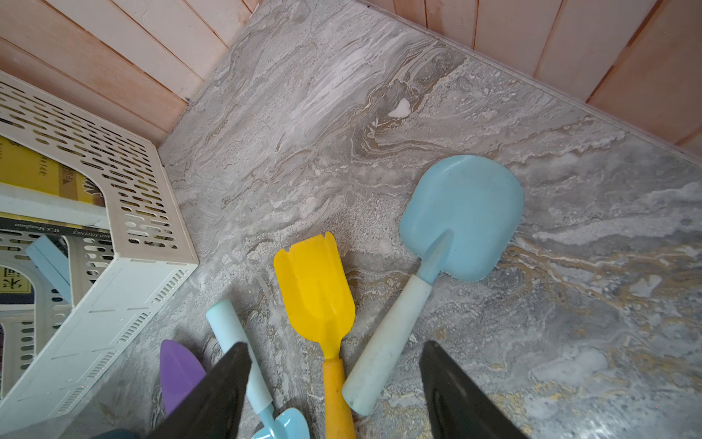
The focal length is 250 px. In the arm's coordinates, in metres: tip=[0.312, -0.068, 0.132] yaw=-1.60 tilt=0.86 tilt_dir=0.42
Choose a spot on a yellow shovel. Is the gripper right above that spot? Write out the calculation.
Yellow shovel: pixel (318, 299)
Going straight down, the gripper lands at: (402, 326)
Error right in the picture ≈ -0.082 m
Error up in the picture ≈ 0.017 m
Picture right, in the arm's axes = (cos(yaw), sin(yaw)) = (cos(-1.60), sin(-1.60)) = (-0.029, -1.000)
Picture up, in the arm's axes = (-sin(yaw), cos(yaw)) = (1.000, -0.029)
Move = error right * picture right + error up * picture up = -0.082 * (-0.029, -1.000) + 0.017 * (1.000, -0.029) = (0.019, 0.082) m
New position = tip + move = (0.312, -0.068) + (0.019, 0.082) = (0.331, 0.014) m
Length of the move = sqrt(0.019^2 + 0.082^2) = 0.084 m
Lined up (within 0.02 m)? 0.084 >= 0.02, so no
